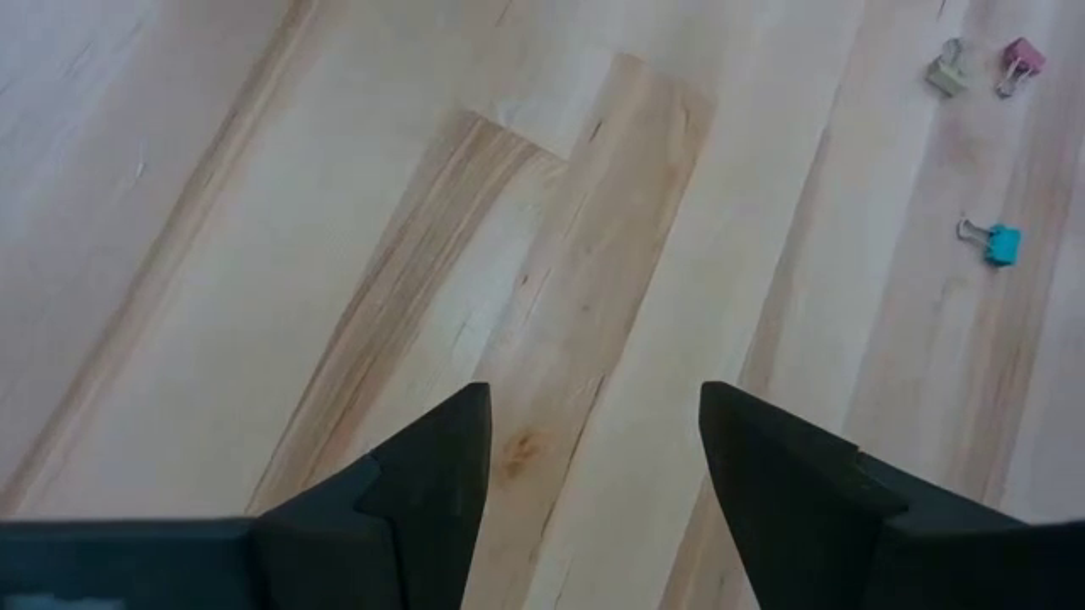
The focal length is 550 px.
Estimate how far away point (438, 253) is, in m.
0.176
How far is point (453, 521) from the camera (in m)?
0.078
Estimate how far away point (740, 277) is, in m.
0.199
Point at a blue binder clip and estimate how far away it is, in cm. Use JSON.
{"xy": [1001, 238], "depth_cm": 22.5}
